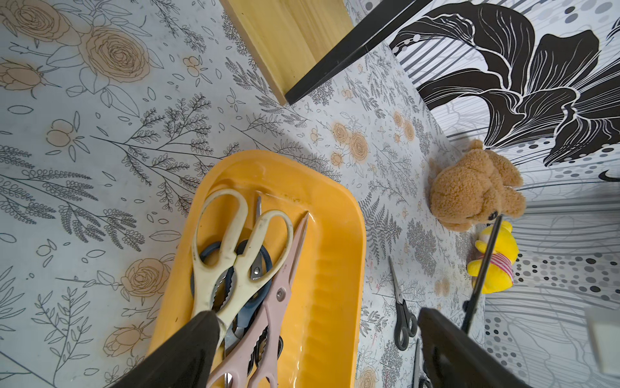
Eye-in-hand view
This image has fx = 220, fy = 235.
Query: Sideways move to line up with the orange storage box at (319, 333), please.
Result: Right by 0.7 cm.
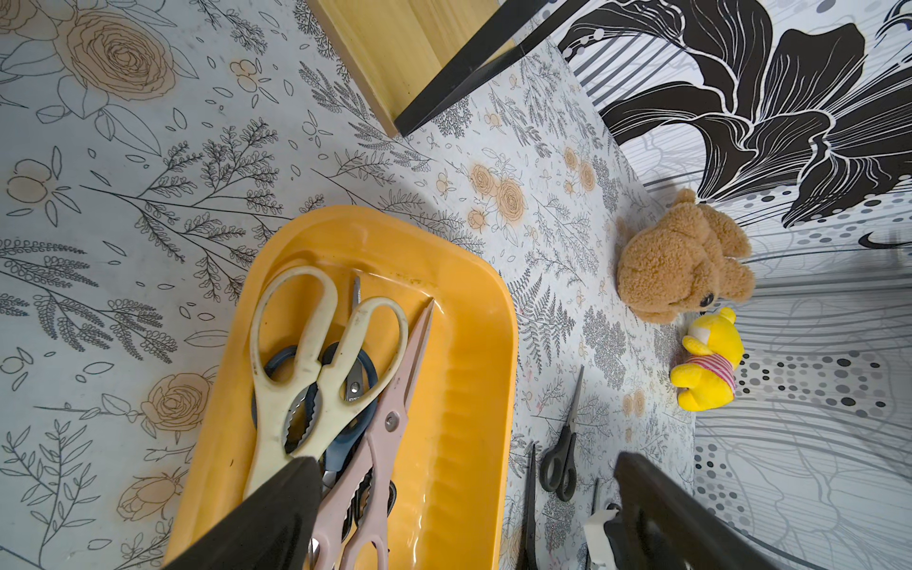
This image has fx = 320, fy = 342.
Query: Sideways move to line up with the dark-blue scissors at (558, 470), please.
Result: Right by 10.2 cm.
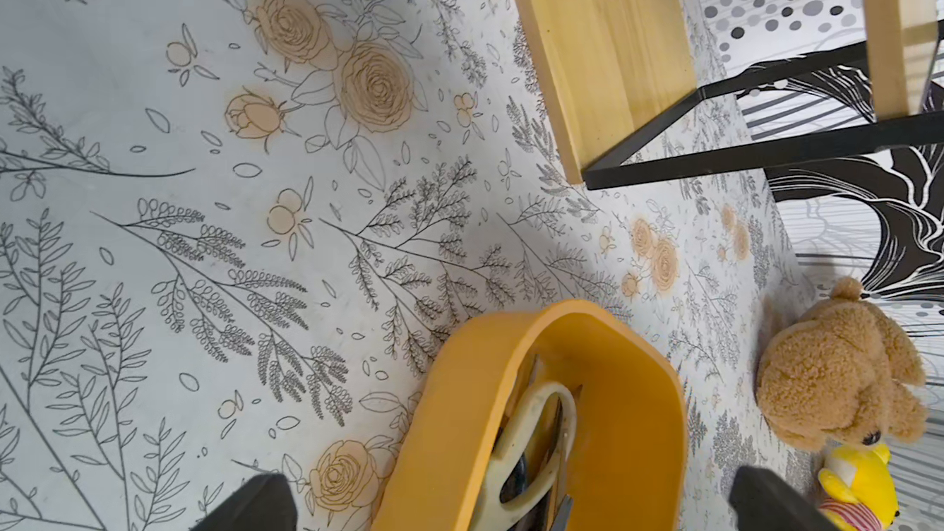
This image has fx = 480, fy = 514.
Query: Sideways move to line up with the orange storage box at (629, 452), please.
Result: Right by 7.7 cm.
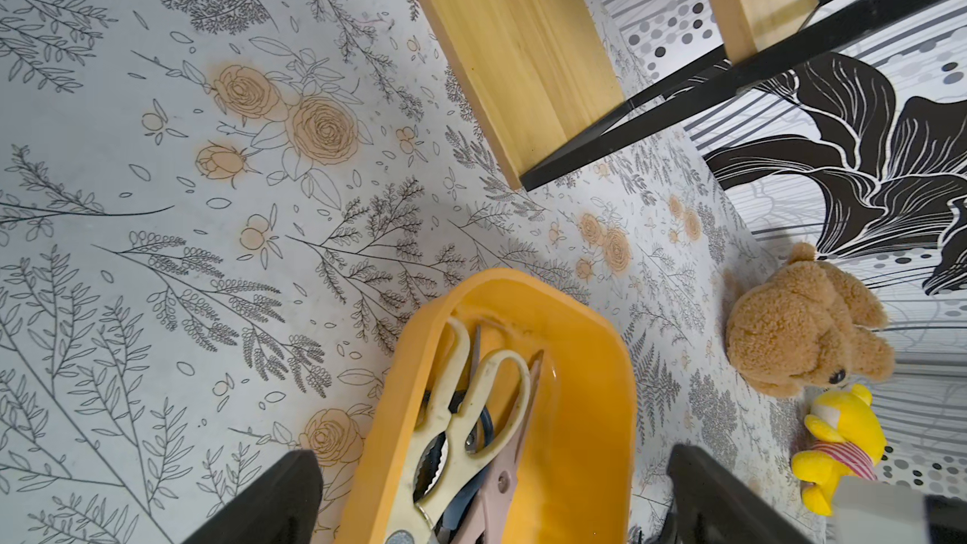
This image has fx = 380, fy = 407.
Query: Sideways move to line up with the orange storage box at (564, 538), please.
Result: Right by 5.1 cm.
